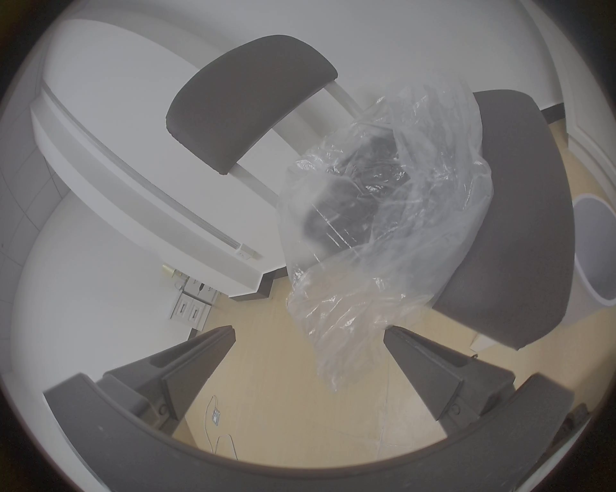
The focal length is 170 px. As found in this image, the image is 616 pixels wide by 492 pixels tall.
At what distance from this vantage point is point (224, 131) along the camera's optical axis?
0.233 m

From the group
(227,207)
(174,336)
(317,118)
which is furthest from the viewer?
(174,336)

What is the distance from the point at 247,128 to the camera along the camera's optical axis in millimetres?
250

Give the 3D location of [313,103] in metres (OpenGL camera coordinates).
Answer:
(0.023, 0.550, -0.515)

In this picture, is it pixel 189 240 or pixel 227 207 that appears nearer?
pixel 227 207

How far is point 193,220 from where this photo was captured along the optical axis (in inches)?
29.73

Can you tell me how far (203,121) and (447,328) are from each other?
743 millimetres

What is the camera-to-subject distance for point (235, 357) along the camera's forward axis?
97.3cm

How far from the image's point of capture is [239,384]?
0.786m

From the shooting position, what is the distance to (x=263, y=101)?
0.246 meters

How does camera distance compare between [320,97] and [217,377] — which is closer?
[320,97]

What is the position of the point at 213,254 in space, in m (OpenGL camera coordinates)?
(-0.570, -0.050, -0.921)

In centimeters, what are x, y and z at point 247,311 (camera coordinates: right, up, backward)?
(-46.9, -50.9, -119.7)

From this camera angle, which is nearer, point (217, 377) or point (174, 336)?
point (217, 377)

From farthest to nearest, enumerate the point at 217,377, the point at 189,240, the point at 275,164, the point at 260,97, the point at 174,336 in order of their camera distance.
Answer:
the point at 174,336 > the point at 217,377 > the point at 189,240 > the point at 275,164 > the point at 260,97

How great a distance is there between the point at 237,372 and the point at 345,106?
1.405 m

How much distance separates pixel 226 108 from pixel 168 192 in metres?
0.666

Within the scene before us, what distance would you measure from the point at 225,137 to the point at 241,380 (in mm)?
1187

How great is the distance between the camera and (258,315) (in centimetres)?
106.2

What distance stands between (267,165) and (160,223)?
739 mm

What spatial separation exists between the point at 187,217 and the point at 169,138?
1.382 ft

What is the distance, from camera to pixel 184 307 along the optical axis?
1.665 metres

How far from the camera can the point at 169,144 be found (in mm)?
432
